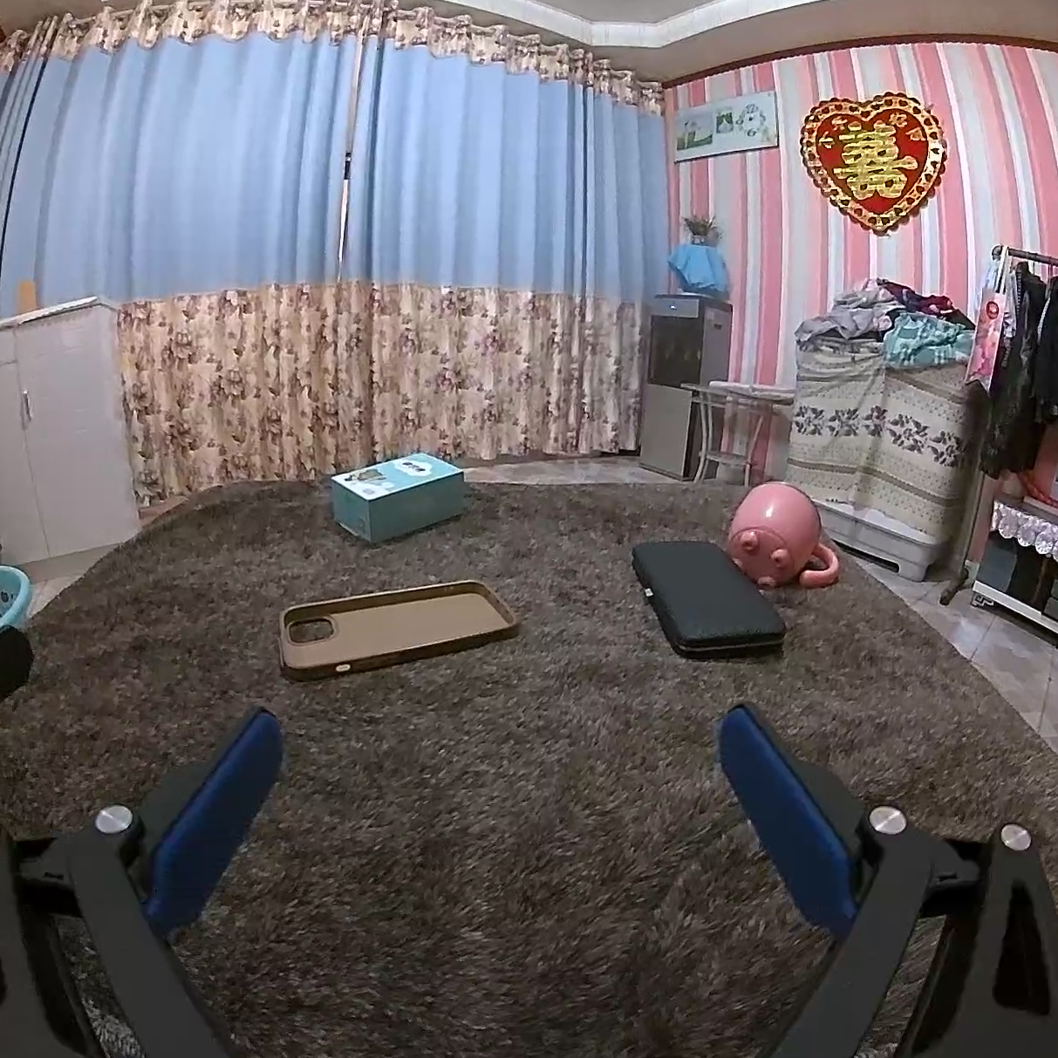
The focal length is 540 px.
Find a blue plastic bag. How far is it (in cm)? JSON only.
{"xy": [702, 274], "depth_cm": 251.6}
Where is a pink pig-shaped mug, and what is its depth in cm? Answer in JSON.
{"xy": [774, 534], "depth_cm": 39.1}
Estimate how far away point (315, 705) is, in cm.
26.8
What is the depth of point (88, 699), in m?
0.243
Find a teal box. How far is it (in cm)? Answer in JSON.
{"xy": [406, 494], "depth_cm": 47.6}
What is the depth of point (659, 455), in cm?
295.2
